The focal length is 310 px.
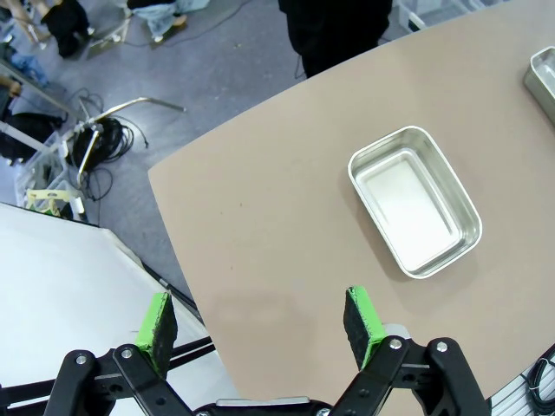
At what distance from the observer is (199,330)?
4.666 feet

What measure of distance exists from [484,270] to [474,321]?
2.98 inches

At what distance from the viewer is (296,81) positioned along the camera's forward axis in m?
1.581

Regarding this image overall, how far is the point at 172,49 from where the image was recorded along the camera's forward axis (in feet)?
6.071

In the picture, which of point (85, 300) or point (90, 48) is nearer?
point (85, 300)

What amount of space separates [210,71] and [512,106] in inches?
65.89

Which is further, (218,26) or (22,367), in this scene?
(218,26)

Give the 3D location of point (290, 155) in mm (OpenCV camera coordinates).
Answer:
(29, -92, 480)

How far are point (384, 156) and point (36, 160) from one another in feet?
7.809

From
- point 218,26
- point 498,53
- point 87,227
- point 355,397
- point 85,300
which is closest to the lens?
point 355,397

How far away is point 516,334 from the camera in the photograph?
1.139 feet

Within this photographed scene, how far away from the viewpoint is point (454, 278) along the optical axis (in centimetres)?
39.0

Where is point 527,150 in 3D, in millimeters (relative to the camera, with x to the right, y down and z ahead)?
(426, -107, 391)

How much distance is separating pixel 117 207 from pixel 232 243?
1.519m

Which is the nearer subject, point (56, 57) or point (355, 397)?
point (355, 397)

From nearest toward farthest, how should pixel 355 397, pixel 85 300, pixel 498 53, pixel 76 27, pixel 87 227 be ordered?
pixel 355 397
pixel 498 53
pixel 85 300
pixel 87 227
pixel 76 27

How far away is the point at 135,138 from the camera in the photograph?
177.4 cm

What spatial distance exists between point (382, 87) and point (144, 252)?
1.523 meters

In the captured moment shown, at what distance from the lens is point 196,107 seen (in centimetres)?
169.9

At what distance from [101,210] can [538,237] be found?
79.16 inches

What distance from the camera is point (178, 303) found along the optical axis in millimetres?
1497

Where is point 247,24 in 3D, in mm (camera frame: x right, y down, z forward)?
(-148, -1204, 1741)

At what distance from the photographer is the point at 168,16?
1.739 m
